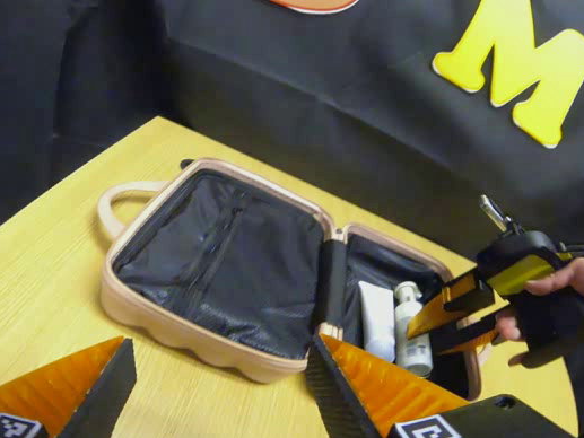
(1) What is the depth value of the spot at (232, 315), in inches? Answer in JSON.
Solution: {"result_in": 11.9}
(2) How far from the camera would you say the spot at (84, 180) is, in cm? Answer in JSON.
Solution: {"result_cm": 39.8}
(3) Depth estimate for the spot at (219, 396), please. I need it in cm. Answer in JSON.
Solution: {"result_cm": 27.7}
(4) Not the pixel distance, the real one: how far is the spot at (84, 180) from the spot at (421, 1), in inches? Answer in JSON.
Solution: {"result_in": 25.1}
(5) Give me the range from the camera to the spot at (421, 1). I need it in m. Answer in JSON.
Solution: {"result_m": 0.493}
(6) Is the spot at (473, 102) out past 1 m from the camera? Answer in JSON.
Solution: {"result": false}
